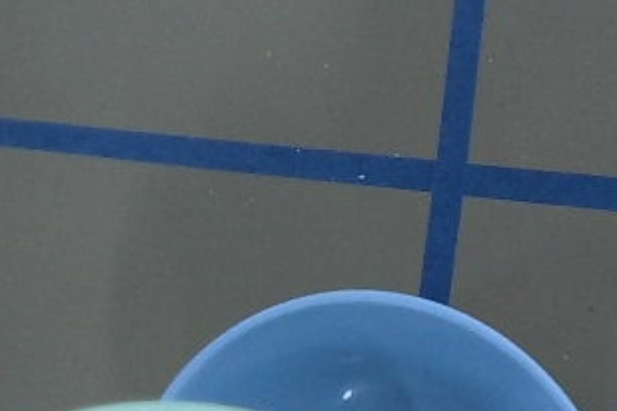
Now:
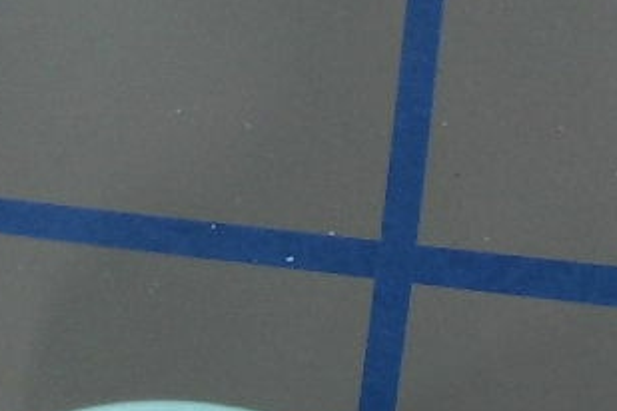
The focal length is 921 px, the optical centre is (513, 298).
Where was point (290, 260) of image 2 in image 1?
[361, 178]
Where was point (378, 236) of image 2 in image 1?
[435, 156]
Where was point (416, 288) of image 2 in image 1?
[466, 200]
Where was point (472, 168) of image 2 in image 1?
[513, 98]
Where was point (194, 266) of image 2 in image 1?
[282, 184]
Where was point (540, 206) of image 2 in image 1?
[570, 129]
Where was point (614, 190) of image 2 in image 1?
out of view
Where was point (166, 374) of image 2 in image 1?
[259, 274]
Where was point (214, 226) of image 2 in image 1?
[298, 150]
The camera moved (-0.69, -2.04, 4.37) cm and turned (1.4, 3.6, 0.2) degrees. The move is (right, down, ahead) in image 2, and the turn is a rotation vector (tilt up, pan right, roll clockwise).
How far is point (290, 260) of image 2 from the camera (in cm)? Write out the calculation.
In image 1: (361, 178)
Lens distortion: small
With the camera's turn undone = (361, 178) rotated by (-1.4, -3.6, -0.2) degrees = (301, 200)
Shift in y = 200 − 260 = -60 px
Pixels from centre = 200 − 298 = -98 px
Depth = (focal length × move down − pixels from centre × move ahead) ÷ shift = (921 × (-2.04) − (-98) × 4.37) ÷ (-60) = (-1878.84 − (-428.26)) ÷ (-60) = -1450.58 ÷ (-60) = 24.2 cm
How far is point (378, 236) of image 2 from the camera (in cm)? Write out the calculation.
In image 1: (435, 156)
Lens distortion: small
With the camera's turn undone = (435, 156) rotated by (-1.4, -3.6, -0.2) degrees = (376, 178)
Shift in y = 178 − 236 = -58 px
Pixels from centre = 178 − 298 = -120 px
Depth = (focal length × move down − pixels from centre × move ahead) ÷ shift = (921 × (-2.04) − (-120) × 4.37) ÷ (-58) = (-1878.84 − (-524.4)) ÷ (-58) = -1354.44 ÷ (-58) = 23.4 cm
